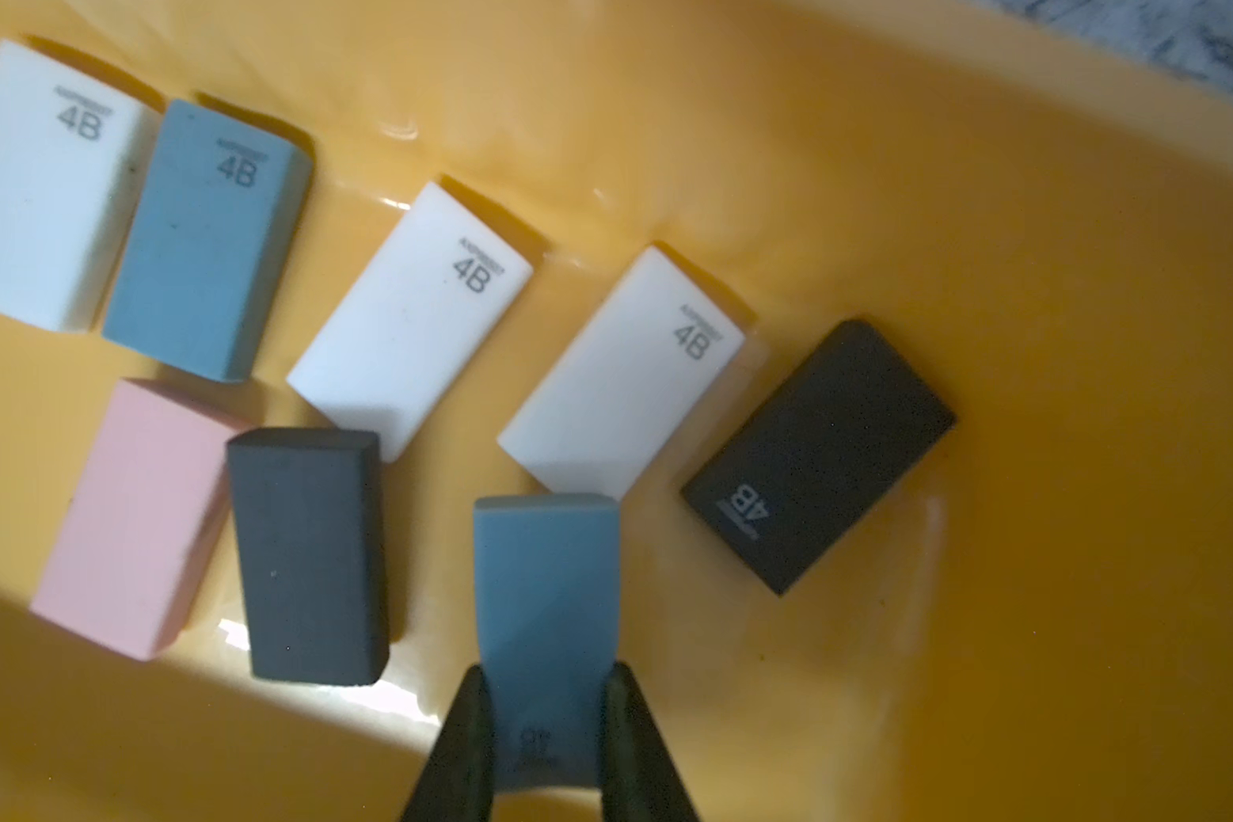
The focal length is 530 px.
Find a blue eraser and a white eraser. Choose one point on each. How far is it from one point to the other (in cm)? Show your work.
Blue eraser: pixel (228, 177), depth ~ 9.7 cm
White eraser: pixel (43, 194), depth ~ 9.6 cm
Gap across the image ~ 3.3 cm
Depth gap = 9.7 - 9.6 = 0.1 cm
Distance = sqrt(gap across the image**2 + depth gap**2) = sqrt(3.3**2 + 0.1**2) = 3.3 cm
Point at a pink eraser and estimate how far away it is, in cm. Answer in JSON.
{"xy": [143, 520], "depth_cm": 10.0}
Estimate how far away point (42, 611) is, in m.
0.10
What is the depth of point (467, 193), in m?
0.10
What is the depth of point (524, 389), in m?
0.11
